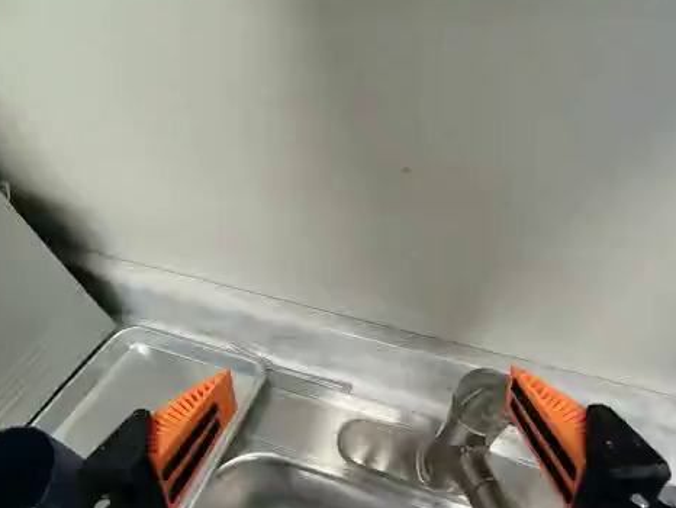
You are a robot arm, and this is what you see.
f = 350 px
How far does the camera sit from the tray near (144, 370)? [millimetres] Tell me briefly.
Looks like 495 mm.
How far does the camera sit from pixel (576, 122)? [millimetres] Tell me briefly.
Looks like 212 mm.
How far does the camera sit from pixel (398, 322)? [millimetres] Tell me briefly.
Looks like 401 mm.
